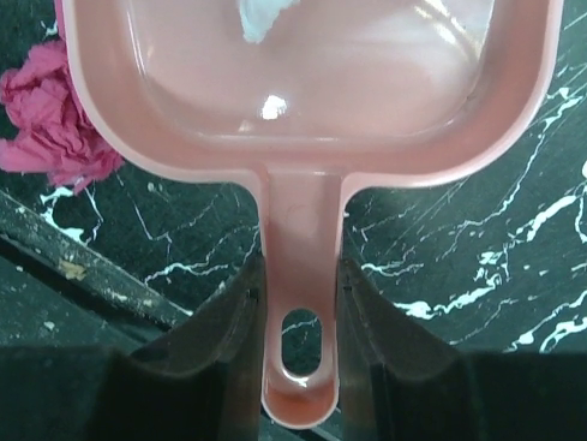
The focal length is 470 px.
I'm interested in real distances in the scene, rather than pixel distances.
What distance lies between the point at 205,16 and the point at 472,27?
0.286 feet

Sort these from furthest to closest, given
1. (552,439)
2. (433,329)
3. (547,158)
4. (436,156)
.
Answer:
(433,329)
(547,158)
(436,156)
(552,439)

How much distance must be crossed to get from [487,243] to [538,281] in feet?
0.109

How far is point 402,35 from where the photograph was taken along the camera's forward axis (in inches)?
5.93

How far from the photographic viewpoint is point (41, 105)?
160mm

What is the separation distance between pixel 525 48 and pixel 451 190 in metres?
0.071

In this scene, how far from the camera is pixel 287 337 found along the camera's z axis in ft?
0.776

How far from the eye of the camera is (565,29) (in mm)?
157

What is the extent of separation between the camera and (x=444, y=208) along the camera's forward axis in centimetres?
19.5

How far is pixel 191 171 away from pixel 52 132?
60 mm

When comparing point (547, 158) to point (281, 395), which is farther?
point (547, 158)

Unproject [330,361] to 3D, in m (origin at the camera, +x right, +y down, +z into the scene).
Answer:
(0.012, 0.044, 0.148)

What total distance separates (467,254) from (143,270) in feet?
0.486

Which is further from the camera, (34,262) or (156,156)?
(34,262)

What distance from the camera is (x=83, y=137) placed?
0.554 feet

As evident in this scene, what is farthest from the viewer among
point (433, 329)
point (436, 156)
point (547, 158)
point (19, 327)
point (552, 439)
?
point (19, 327)

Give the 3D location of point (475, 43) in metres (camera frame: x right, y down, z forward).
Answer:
(0.059, -0.057, 0.149)

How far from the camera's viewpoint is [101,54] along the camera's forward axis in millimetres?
147

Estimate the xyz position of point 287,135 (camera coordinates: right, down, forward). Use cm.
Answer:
(-0.2, -3.0, 16.3)

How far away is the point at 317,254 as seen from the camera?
0.145 metres

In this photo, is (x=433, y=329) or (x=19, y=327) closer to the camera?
(x=433, y=329)

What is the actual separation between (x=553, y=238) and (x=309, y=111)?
122mm

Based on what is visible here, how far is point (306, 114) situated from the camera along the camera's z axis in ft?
0.528
